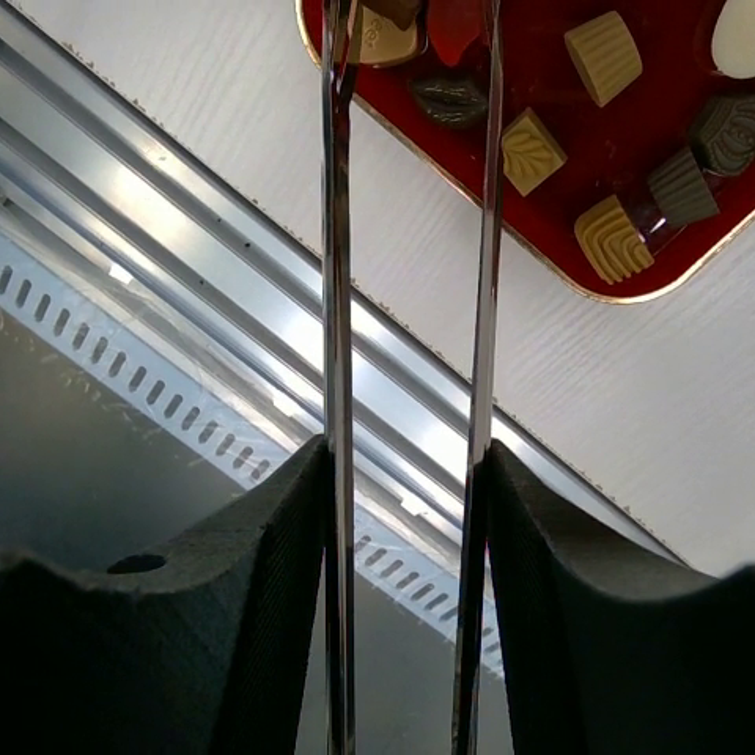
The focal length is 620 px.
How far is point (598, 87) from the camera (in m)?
0.195
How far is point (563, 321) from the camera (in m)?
0.253
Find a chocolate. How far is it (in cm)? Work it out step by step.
Location: (732, 129)
Endpoints: (735, 96), (735, 175)
Size in pixels = 175 - 96 = 79 px
Actual size: about 2.4 cm
Distance = focal length * actual size / size in pixels = 620 * 2.4 / 79 = 18.8 cm
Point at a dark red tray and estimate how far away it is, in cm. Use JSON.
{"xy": [615, 142], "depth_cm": 21.5}
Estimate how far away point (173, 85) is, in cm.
24.0
